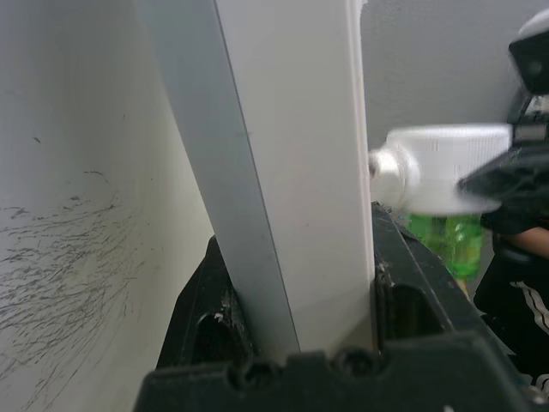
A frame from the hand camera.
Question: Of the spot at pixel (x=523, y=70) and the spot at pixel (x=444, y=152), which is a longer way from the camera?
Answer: The spot at pixel (x=523, y=70).

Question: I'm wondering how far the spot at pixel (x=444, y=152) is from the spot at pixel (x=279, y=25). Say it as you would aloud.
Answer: Thirteen centimetres.

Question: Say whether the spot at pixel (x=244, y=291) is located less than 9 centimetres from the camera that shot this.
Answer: Yes.

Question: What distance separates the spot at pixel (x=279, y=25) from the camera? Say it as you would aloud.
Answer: Five centimetres.

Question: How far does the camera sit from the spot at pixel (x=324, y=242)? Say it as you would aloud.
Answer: Six centimetres.

